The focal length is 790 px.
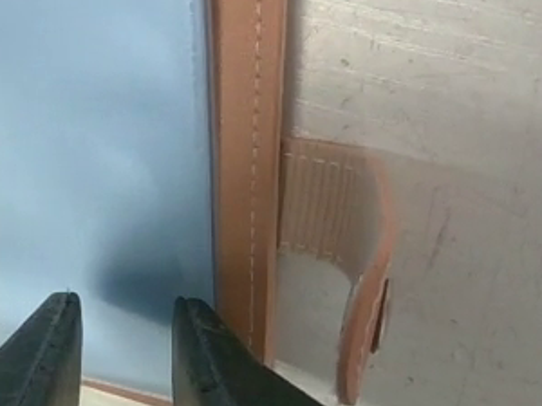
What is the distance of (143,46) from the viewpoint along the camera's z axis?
127 mm

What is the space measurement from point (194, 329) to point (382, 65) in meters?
0.050

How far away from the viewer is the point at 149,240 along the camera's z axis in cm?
14.4

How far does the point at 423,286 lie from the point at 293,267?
0.88 inches

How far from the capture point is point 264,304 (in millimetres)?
145

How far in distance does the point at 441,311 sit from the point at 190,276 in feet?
0.144

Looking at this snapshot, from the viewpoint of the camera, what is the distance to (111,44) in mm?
129

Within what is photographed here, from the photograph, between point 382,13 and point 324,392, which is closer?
point 382,13

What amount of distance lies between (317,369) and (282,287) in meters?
0.017

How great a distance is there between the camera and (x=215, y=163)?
13.5 cm

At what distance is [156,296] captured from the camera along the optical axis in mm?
149

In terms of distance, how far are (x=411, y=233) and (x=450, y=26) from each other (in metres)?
0.034

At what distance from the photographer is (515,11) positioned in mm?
116

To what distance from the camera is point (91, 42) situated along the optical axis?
129 mm

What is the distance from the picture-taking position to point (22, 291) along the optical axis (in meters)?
0.158

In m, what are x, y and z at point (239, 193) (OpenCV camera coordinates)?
(-0.006, -0.002, 0.136)

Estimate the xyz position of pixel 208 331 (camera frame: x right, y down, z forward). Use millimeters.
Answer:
(-10, 20, 120)

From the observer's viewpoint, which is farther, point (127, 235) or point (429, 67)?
point (127, 235)

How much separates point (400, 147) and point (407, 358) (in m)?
0.039

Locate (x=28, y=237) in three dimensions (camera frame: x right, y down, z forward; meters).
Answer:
(-0.048, 0.007, 0.151)

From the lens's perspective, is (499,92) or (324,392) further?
(324,392)
